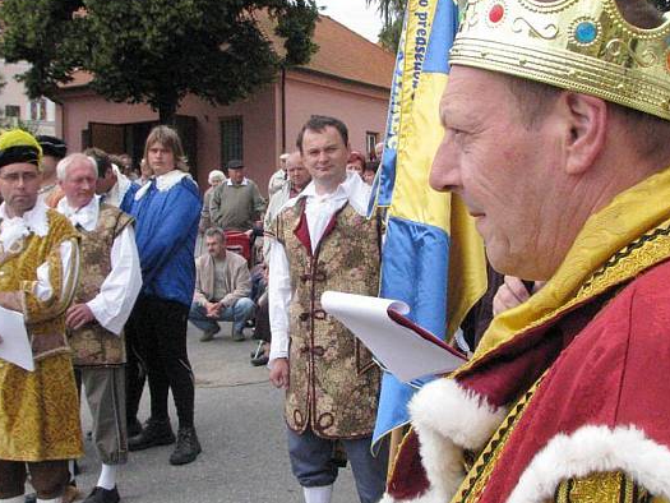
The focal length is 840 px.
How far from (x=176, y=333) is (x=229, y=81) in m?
16.7

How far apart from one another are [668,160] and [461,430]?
451mm

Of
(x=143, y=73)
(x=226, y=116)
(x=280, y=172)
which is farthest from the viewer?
(x=226, y=116)

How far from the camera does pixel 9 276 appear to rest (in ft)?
12.4

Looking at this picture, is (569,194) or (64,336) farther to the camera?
(64,336)

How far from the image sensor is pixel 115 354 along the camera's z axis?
4693mm

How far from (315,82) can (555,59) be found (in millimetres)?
25252

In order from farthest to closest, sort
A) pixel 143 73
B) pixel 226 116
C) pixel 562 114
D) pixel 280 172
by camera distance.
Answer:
1. pixel 226 116
2. pixel 143 73
3. pixel 280 172
4. pixel 562 114

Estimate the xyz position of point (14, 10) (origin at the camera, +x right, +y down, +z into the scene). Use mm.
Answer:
(-7727, -5805, 20536)

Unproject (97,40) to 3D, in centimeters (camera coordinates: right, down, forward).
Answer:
(-559, -497, 2000)

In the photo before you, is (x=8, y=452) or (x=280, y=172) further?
(x=280, y=172)

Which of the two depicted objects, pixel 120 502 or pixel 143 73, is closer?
pixel 120 502

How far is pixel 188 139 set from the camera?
25.4 m

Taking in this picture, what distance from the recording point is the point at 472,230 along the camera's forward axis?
11.5 feet

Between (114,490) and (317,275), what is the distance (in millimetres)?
1928

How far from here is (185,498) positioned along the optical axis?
4.75 m

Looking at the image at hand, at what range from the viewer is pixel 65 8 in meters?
21.1

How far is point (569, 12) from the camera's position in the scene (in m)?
1.10

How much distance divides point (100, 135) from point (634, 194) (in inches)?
863

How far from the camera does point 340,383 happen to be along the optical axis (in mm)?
3683

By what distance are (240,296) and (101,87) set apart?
13734 millimetres

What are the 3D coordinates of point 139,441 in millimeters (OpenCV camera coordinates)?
(-1309, 1272, 5655)

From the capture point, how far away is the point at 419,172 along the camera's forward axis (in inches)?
136
